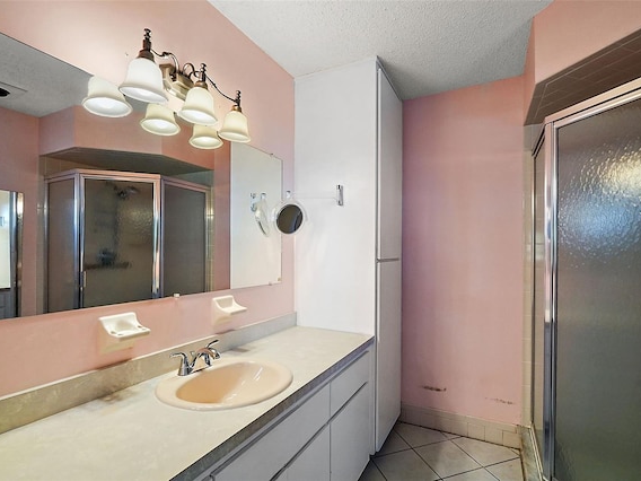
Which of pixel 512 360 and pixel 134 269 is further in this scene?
pixel 512 360

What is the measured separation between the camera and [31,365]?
991 mm

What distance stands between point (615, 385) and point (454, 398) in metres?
1.20

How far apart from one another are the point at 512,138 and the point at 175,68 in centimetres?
207

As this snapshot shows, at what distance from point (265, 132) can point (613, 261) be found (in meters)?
1.81

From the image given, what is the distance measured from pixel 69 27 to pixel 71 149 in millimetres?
390

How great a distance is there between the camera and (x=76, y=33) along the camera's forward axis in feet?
3.61

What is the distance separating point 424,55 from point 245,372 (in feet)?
6.51

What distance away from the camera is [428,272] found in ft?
7.96

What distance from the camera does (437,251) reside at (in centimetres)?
240

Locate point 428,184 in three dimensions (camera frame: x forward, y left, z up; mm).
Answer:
(2437, -813, 419)

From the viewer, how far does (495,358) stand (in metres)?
2.22

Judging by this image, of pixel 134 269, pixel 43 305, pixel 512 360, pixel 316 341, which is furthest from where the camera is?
pixel 512 360

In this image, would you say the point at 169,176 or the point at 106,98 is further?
the point at 169,176

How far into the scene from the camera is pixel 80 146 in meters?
1.11

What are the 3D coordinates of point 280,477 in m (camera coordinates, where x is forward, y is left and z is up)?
(1.08, 0.13, -0.78)

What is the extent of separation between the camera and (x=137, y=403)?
1.07 m

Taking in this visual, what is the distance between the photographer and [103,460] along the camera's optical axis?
30.9 inches

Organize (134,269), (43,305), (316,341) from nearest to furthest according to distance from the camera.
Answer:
(43,305) < (134,269) < (316,341)

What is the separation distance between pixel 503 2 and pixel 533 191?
1.13 metres

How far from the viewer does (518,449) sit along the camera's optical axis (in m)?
2.10

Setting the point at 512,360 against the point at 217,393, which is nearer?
the point at 217,393

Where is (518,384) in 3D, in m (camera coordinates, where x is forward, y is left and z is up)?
(2.15, -1.33, -0.96)
